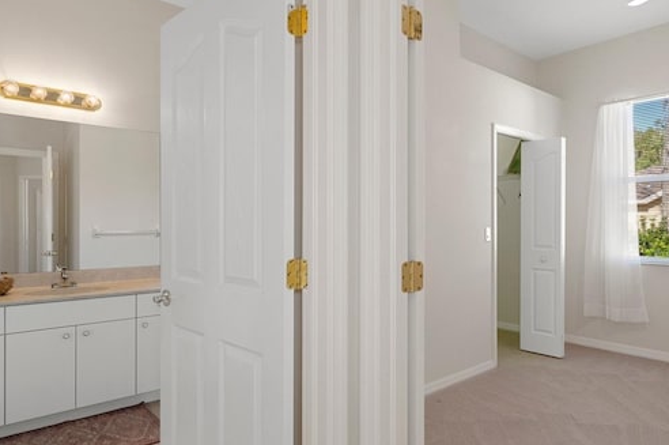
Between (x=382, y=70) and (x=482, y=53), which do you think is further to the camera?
(x=482, y=53)

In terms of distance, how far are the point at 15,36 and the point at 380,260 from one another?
10.00 ft

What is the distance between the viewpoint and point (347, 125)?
1453mm

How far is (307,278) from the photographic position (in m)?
1.44

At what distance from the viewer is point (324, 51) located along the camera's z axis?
1409 mm

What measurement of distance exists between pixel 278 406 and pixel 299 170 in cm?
73

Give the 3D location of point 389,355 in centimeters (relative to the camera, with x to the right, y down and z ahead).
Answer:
(18, 42, 148)

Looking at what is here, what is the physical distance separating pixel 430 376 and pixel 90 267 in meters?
2.59

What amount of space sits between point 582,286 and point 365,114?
422cm

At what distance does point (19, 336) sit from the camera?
8.92ft

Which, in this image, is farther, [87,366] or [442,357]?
[442,357]

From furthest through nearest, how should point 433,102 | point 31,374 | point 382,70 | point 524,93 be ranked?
point 524,93
point 433,102
point 31,374
point 382,70

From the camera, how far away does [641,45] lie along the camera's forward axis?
431 centimetres

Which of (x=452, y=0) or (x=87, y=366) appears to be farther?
(x=452, y=0)

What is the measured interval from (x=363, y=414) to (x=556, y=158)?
11.7 feet

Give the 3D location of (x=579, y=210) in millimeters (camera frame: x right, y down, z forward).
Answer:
(2543, -127, 4771)

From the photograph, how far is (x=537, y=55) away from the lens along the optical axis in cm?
495

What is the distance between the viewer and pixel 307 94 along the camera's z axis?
1.43m

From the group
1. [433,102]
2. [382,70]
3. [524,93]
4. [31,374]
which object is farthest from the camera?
[524,93]

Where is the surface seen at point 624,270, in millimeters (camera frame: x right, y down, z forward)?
(2740, 449, 4347)

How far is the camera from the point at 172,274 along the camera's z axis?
1.92 meters

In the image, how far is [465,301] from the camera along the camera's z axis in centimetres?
376

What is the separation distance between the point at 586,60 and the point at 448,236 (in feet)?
8.77
